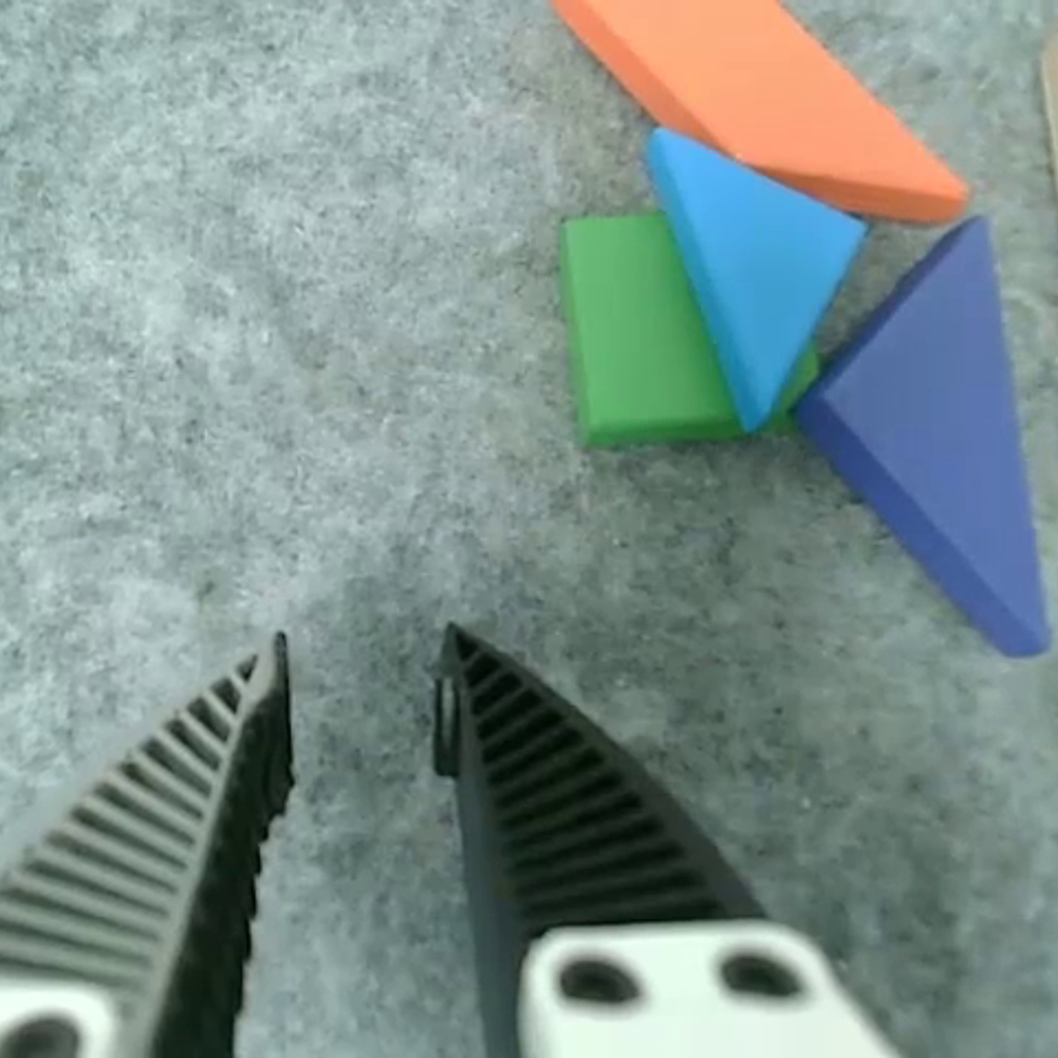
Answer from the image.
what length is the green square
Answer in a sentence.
That's around 0.034 metres.

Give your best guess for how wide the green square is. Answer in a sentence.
It's about 0.019 metres across.

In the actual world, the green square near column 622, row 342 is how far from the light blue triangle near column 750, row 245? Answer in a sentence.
It comes to 0.021 metres.

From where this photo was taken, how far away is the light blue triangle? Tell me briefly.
Close to 0.137 metres.

